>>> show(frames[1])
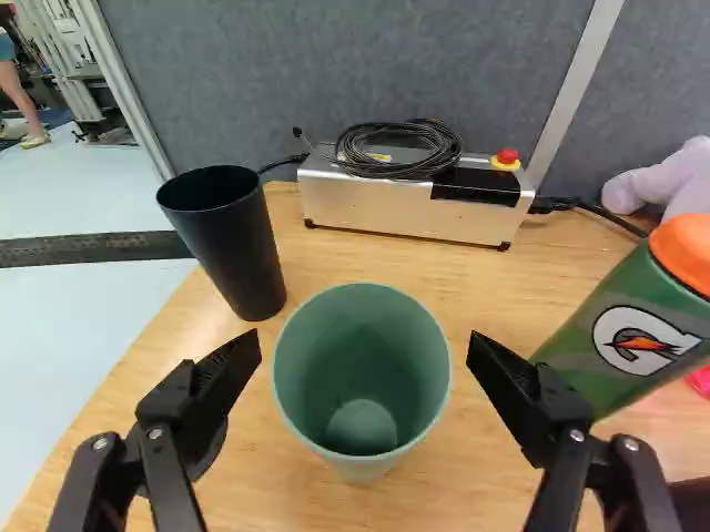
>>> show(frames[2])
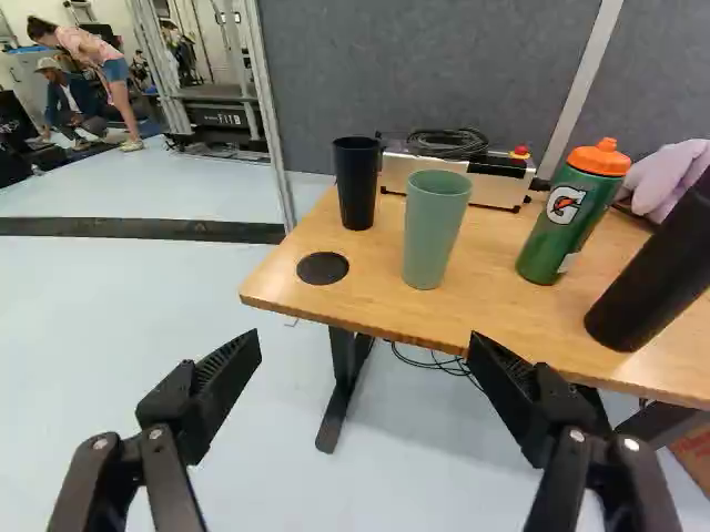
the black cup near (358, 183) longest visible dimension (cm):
18
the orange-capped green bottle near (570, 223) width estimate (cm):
8
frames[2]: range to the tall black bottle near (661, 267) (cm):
27
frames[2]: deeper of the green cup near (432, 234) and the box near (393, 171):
box
